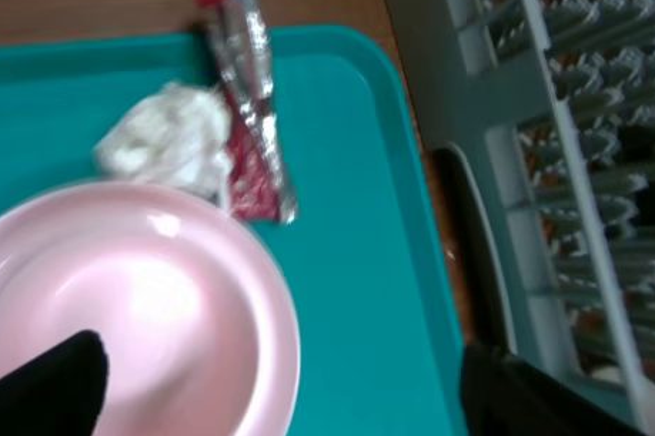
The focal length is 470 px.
1. How far forward must the end effector still travel before its fingertips draw even with the white tissue located at (161, 148), in centimetres? Answer in a sentence.
In the gripper's forward direction, the gap from the tips to the white tissue located at (161, 148) measures 14.7 cm.
2. What is the distance between the camera and the plate located at (114, 260), in centimetres? Answer in a sentence.
The estimated depth of the plate located at (114, 260) from the camera is 23.8 cm.
3. Which way must you shift to be aligned with the white tissue located at (161, 148): left or right? Answer in a sentence.
To reach the white tissue located at (161, 148), the hand has to go left.
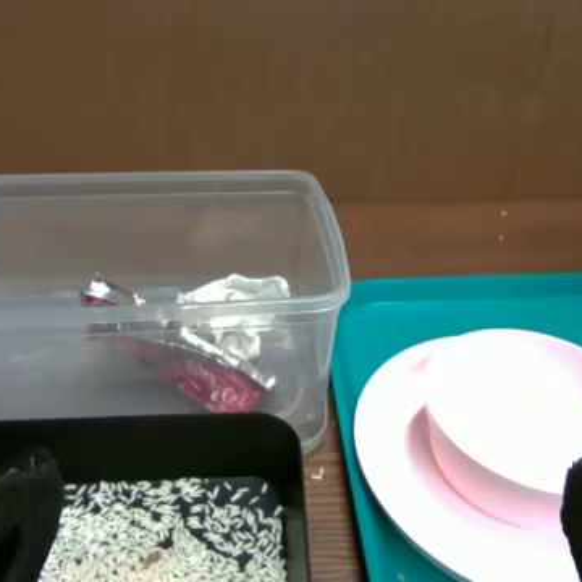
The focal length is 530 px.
4. How far forward must the end effector still travel before its fingertips draw even with the bowl located at (534, 406), in centimetres? Answer in a sentence.
In the gripper's forward direction, the gap from the tips to the bowl located at (534, 406) measures 18.9 cm.
5. What is the distance between the camera and the plate located at (477, 547), in centimetres? Answer in a sentence.
The estimated depth of the plate located at (477, 547) from the camera is 24.5 cm.
6. Which way must you shift to be aligned with the bowl located at (534, 406): left or right? Answer in a sentence.
To reach the bowl located at (534, 406), the hand has to go right.
